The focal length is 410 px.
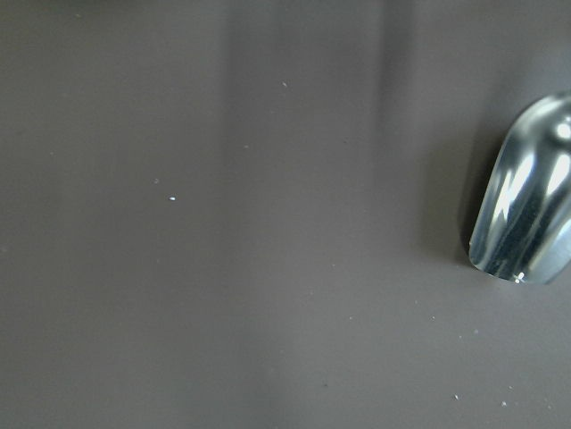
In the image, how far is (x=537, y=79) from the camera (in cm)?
32.6

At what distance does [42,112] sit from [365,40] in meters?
0.260

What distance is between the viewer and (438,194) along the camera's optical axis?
328 millimetres

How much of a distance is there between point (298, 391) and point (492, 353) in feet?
0.522

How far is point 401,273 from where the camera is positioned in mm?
330

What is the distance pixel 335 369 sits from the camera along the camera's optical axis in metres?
0.332

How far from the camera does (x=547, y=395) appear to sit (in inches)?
13.15

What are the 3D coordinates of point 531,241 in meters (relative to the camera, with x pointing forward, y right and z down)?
(0.311, 0.185, 0.022)

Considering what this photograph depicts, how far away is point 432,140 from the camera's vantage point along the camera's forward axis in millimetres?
327

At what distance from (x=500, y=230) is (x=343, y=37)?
7.50 inches

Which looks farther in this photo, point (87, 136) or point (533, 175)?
point (87, 136)

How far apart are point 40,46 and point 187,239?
19.0 cm

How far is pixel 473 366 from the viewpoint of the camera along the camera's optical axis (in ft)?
1.092

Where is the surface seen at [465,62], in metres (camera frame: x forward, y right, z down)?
(0.325, 0.141, -0.119)

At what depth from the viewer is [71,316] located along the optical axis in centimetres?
32.9

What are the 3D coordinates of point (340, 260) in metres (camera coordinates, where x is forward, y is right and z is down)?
(0.329, 0.043, 0.038)

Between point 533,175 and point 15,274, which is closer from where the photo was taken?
point 533,175

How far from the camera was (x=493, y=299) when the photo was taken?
331mm

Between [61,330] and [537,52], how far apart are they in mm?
438

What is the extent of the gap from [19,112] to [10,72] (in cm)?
3.1
